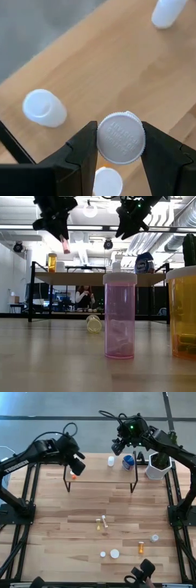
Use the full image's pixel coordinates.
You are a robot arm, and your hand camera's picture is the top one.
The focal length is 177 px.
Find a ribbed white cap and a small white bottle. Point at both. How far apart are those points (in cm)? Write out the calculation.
Ribbed white cap: pixel (120, 138), depth ≈ 9.3 cm
Small white bottle: pixel (43, 109), depth ≈ 16.4 cm
Gap in the image plane ≈ 6.6 cm
Depth gap = 16.4 − 9.3 = 7.1 cm
Distance = √(gap in the image plane² + depth gap²) = √(6.6² + 7.1²) = 9.7 cm
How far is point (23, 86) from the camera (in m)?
0.230
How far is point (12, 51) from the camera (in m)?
1.291
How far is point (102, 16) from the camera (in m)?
0.258
